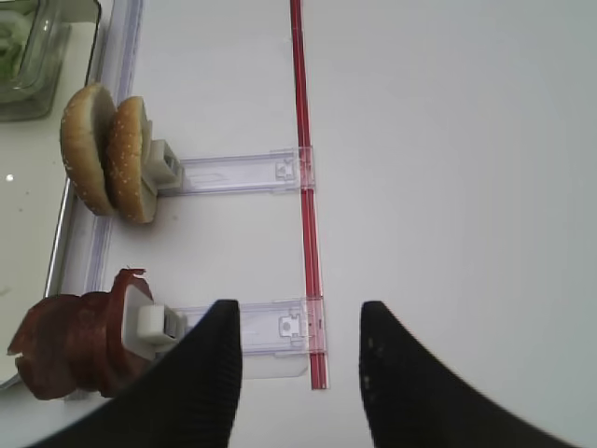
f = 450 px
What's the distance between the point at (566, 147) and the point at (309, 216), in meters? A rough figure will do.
0.22 m

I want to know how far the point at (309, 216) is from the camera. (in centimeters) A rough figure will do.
36 cm

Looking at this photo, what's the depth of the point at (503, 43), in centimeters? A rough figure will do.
43 cm

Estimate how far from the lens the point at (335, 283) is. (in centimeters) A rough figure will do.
34 cm

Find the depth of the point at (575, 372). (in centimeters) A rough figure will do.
30 cm

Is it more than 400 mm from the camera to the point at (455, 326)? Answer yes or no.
no

